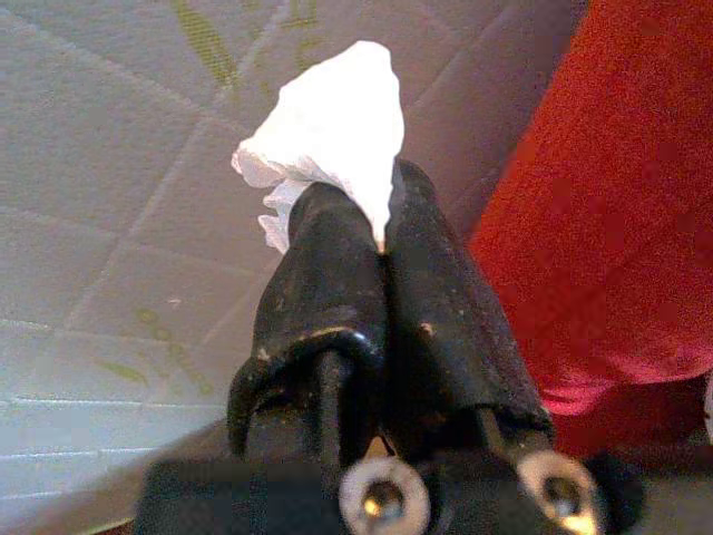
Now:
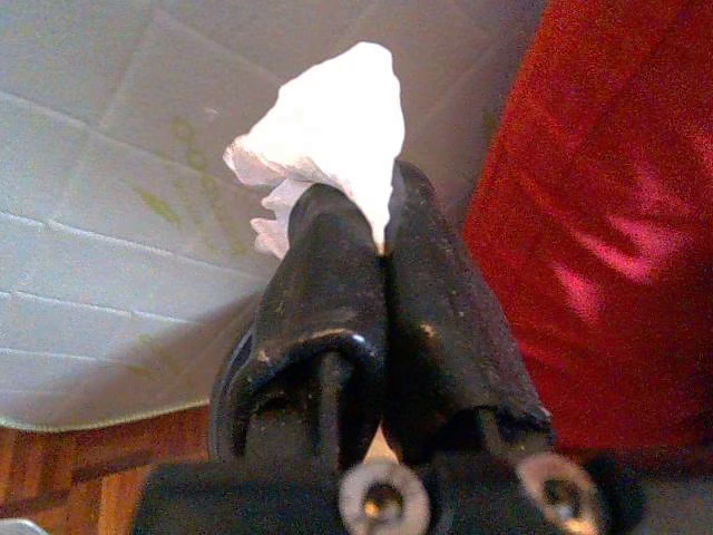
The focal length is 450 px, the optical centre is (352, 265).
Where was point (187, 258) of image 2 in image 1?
[155, 403]
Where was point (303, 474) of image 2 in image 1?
on the gripper
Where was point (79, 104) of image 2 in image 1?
[44, 313]
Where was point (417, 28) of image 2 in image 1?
hidden
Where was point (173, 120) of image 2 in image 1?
[138, 311]
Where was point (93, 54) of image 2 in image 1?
[58, 278]
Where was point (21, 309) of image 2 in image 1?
out of view
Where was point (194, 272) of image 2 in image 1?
[162, 413]
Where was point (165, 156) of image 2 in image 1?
[131, 336]
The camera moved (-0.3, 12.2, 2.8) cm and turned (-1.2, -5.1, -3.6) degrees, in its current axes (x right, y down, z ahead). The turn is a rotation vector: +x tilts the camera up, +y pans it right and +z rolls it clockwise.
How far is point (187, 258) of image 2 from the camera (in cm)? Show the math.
Same point in image 1: (155, 403)
Lens distortion: small
With the camera's turn undone = (155, 403) rotated by (1.2, 5.1, 3.6) degrees = (194, 377)
Parallax in y = 377 - 258 = 119 px
Pixels from centre = 377 - 265 = 112 px
Depth = (focal length * move down - pixels from centre * move ahead) / parallax = (450 * 12.2 - 112 * 2.8) / 119 = (5490 - 313.6) / 119 = 5176.4 / 119 = 43.5 cm
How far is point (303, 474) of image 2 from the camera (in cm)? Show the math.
Same point in image 1: it moves with the camera, so can't triangulate
Estimated depth ~ 5.5 cm
